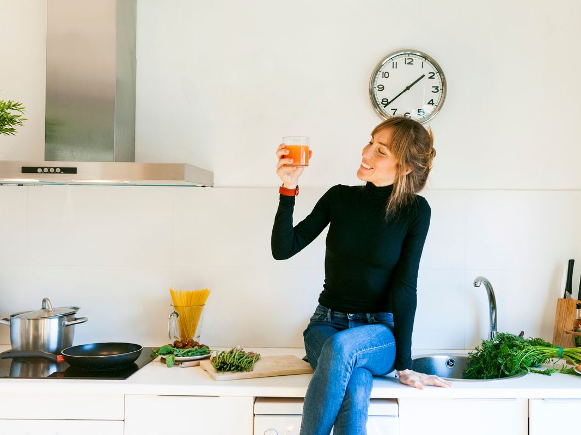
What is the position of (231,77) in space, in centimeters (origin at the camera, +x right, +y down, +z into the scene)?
(-28, -67, 248)

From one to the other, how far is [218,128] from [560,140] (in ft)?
5.35

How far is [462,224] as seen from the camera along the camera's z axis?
2.40 m

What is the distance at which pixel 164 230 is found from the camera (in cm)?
246

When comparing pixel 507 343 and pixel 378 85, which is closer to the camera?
pixel 507 343

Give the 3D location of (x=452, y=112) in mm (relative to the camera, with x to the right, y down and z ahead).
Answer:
(767, -497, 2424)

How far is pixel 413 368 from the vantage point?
2.21m

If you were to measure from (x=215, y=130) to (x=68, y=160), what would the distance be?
664 millimetres

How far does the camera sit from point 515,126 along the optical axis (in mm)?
2418

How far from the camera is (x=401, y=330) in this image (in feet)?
6.16

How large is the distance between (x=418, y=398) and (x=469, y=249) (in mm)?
897

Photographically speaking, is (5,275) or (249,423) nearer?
(249,423)

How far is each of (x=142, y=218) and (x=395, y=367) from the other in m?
1.35

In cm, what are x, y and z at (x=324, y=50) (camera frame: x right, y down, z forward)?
(16, -80, 246)

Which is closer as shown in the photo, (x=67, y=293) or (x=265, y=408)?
(x=265, y=408)

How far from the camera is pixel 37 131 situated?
251cm

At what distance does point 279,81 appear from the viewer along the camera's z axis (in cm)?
246

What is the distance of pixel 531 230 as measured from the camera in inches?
94.4

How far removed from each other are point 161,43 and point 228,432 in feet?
5.83

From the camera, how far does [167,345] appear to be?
84.6 inches

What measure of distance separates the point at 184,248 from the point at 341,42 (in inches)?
48.6
